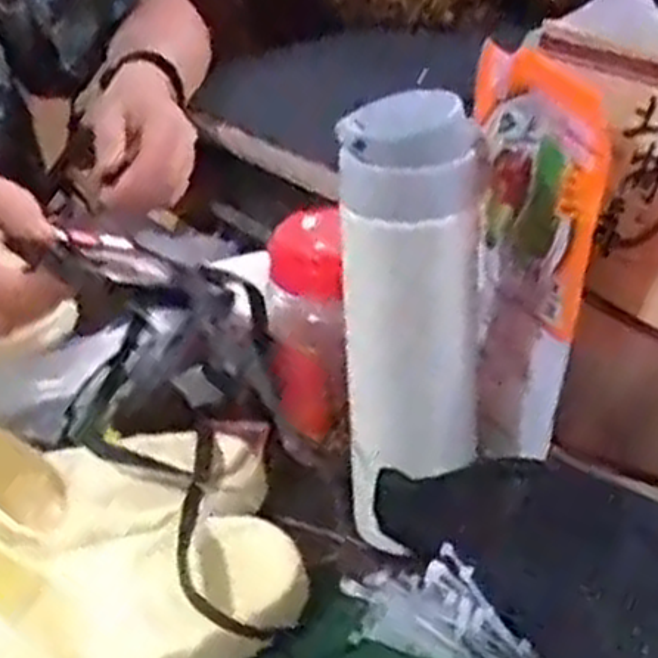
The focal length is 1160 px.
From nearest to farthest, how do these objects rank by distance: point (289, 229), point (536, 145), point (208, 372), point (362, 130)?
point (362, 130) < point (536, 145) < point (289, 229) < point (208, 372)

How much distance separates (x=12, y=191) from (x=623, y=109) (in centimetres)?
32.1

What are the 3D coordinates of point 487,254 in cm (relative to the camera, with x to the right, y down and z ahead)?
(8.5, -4.0, 61.3)

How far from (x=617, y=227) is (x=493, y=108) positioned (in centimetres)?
9.8

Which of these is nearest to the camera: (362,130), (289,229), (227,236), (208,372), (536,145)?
(362,130)

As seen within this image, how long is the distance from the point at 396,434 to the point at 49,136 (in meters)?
0.671

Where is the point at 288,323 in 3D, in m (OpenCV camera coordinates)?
(-0.022, -0.003, 0.628)

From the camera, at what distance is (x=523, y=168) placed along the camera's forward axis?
0.571m

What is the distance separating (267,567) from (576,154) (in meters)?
0.240

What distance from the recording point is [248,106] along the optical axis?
1517mm

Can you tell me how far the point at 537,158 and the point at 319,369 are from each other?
0.168m

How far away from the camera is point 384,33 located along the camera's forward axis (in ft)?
4.113

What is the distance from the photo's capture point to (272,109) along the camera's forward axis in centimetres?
149.4

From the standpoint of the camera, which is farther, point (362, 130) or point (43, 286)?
point (43, 286)

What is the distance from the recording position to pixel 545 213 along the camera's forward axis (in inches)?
21.17

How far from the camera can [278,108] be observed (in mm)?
1496

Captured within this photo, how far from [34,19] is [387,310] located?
62.6cm

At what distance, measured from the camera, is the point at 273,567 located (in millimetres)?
551

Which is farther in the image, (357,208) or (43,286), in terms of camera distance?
(43,286)

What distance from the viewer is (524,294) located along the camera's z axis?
56.6 centimetres

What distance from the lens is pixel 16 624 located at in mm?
507

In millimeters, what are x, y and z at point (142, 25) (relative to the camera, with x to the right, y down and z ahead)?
(-161, -263, 1017)

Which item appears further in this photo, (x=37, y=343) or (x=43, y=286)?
(x=37, y=343)
